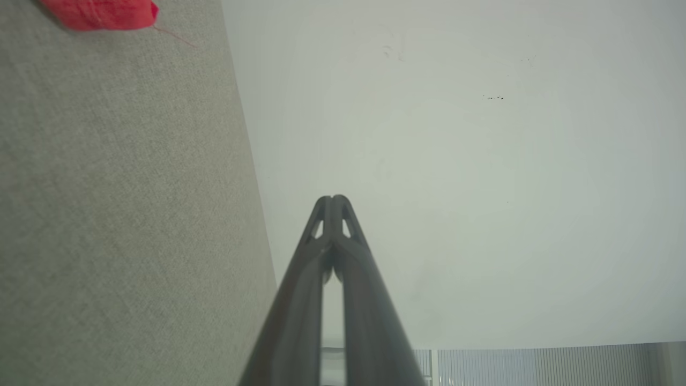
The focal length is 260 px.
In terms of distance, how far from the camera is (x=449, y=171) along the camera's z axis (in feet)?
2.216

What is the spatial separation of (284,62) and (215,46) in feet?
1.026

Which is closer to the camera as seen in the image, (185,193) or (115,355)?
(115,355)

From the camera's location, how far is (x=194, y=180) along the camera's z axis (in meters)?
0.232

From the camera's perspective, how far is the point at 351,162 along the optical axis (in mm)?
686

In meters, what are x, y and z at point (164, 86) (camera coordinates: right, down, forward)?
(-0.131, -0.073, 0.192)

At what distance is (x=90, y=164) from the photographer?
0.138m

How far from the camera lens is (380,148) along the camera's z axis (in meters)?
0.658

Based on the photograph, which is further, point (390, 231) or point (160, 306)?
point (390, 231)

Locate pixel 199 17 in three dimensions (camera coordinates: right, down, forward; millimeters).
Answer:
(-131, -154, 237)

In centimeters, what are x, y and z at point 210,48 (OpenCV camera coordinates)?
(-13.0, -13.5, 25.8)

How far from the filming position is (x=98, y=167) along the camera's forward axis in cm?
14.3

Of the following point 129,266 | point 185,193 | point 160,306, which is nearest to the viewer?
point 129,266

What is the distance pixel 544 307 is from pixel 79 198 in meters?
1.169

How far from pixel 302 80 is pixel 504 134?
19.27 inches

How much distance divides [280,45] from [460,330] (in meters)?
1.040

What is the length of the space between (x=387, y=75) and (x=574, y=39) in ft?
1.268

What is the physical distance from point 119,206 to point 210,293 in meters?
0.139

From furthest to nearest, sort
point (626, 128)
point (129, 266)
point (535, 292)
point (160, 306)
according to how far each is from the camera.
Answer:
point (535, 292) → point (626, 128) → point (160, 306) → point (129, 266)

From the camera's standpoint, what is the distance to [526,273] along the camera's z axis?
0.802 meters

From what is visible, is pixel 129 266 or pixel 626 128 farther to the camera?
pixel 626 128

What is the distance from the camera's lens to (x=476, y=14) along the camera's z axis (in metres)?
0.504

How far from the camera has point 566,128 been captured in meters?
0.589
